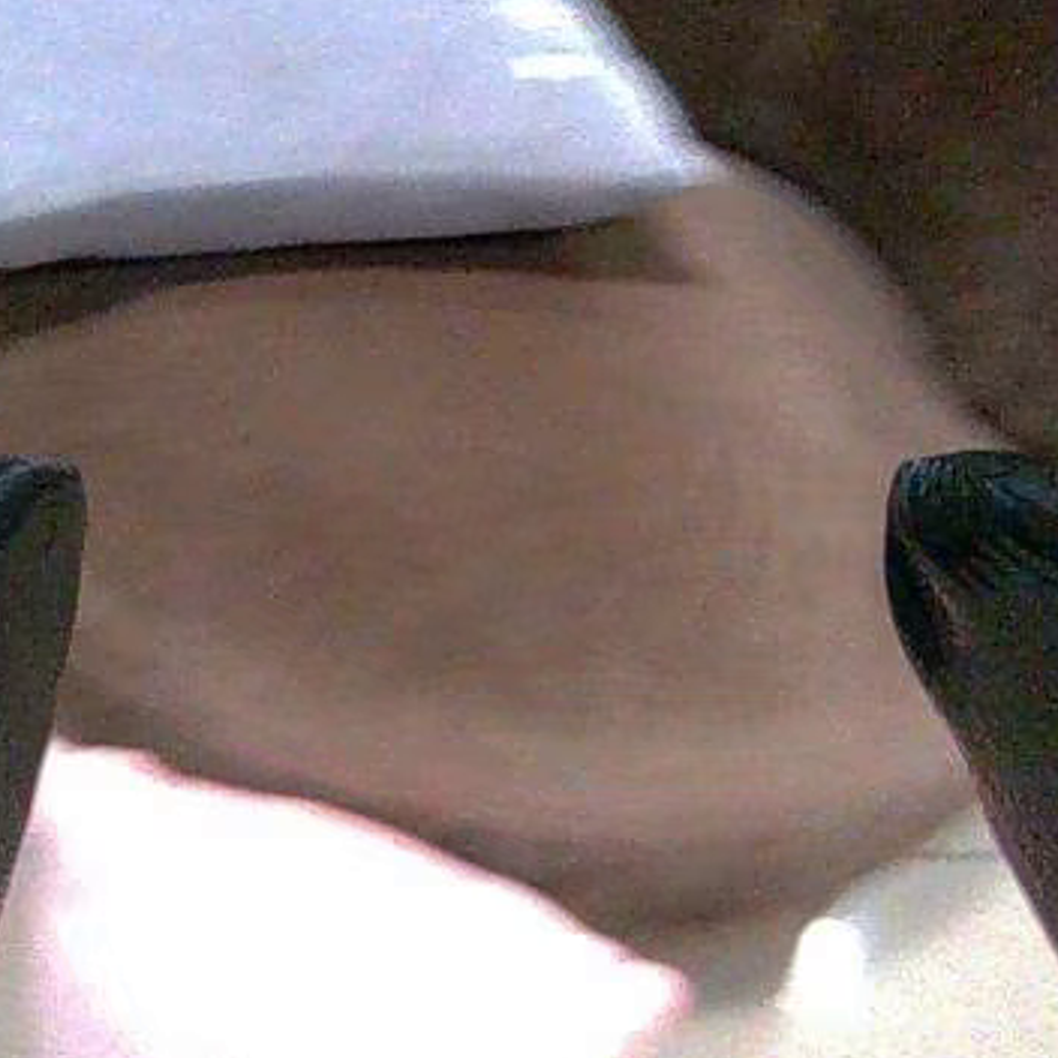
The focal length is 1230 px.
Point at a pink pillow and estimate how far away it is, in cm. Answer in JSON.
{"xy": [250, 960], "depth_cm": 47.9}
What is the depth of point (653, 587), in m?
0.56
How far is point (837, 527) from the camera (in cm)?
59.5
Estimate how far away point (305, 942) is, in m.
0.48
